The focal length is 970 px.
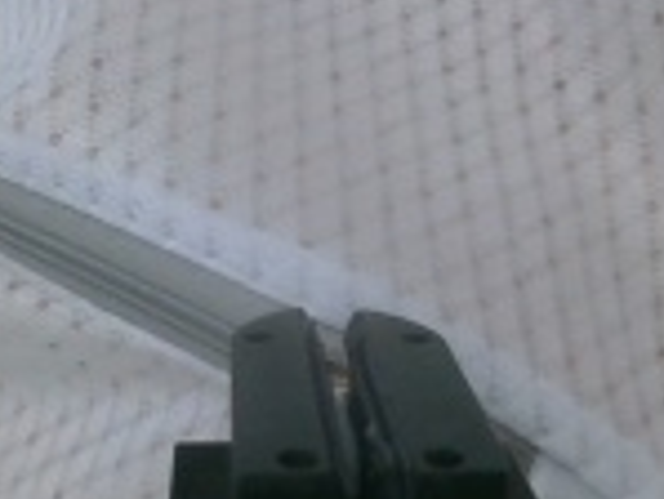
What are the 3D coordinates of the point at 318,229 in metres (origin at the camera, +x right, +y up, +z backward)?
(-0.003, 0.003, -0.166)

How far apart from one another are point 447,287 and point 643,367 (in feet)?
0.11

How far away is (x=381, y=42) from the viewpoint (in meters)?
0.18

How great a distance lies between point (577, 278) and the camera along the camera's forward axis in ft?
0.50

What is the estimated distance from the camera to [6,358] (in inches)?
6.61

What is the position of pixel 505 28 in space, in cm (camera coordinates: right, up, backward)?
(2.9, 3.7, -17.2)

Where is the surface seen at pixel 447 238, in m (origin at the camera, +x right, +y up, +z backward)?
(0.019, 0.002, -0.162)

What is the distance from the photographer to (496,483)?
0.07 m

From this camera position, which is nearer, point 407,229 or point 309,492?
point 309,492

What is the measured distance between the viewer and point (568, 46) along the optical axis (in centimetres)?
16.8

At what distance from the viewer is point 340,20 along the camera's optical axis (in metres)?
0.18

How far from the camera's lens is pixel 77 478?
0.524 ft

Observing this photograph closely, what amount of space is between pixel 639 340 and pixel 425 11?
0.234 ft

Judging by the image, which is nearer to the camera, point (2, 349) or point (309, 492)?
point (309, 492)

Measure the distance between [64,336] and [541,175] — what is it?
0.08 m

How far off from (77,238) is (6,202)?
0.02 metres

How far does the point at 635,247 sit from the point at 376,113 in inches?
1.95

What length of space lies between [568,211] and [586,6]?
35 mm

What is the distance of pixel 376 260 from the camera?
164 millimetres

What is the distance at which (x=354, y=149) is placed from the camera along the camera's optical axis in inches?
6.79
